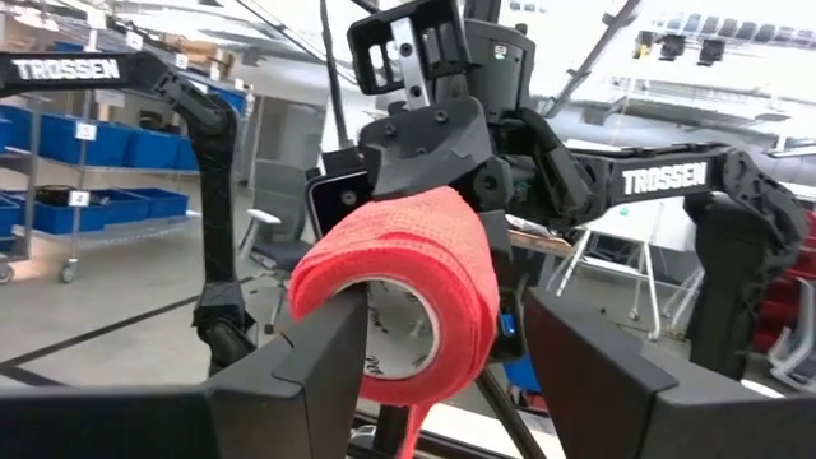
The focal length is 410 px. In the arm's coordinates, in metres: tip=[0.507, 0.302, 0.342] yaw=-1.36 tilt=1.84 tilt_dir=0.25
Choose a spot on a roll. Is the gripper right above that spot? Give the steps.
Roll: pixel (408, 287)
Going straight down, the gripper lands at: (449, 302)
Error right in the picture ~ -0.012 m
Error up in the picture ~ -0.014 m (as if seen from straight overhead; perspective puts the point's pixel above the landing spot)
Picture right, in the arm's axes = (cos(yaw), sin(yaw)) = (cos(-1.36), sin(-1.36)) = (0.209, -0.978)
Picture up, in the arm's axes = (-sin(yaw), cos(yaw)) = (0.978, 0.209)
Move = error right * picture right + error up * picture up = -0.012 * (0.209, -0.978) + (-0.014) * (0.978, 0.209) = (-0.016, 0.009) m
New position = tip + move = (0.507, 0.302) + (-0.016, 0.009) = (0.491, 0.311) m
Length of the move = sqrt((-0.016)**2 + 0.009**2) = 0.018 m
Lined up (within 0.02 m)? 0.018 < 0.02, so yes
